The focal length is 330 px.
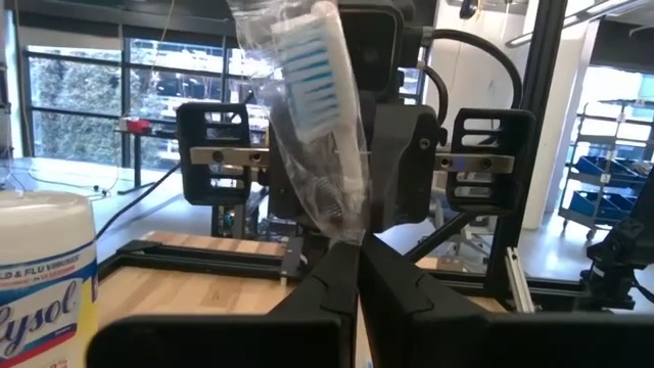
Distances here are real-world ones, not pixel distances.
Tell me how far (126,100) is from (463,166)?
16.906ft

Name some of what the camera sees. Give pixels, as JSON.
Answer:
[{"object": "clear wrapper", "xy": [342, 221]}]

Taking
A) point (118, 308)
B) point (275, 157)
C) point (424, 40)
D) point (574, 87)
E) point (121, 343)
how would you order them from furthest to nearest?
point (574, 87) → point (118, 308) → point (424, 40) → point (275, 157) → point (121, 343)

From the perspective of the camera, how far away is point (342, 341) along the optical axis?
3.6cm

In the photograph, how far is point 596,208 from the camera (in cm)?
355.1

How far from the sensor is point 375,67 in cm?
18.2

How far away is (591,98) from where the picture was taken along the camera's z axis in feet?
13.718

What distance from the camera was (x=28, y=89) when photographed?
431.3cm

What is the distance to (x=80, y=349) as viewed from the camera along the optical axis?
0.283 m

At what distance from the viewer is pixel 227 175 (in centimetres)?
19.0

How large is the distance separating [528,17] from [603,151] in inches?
70.62

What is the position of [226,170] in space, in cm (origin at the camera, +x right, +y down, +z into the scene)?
(-5.9, -1.0, 18.8)

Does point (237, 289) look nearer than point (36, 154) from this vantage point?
Yes

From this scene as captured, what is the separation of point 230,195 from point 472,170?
0.134 m

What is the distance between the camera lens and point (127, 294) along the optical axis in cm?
52.9

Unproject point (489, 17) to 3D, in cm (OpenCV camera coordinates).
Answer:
(196.0, -206.1, 399.0)

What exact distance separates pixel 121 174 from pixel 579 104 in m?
5.998

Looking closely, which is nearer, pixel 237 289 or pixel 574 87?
pixel 237 289
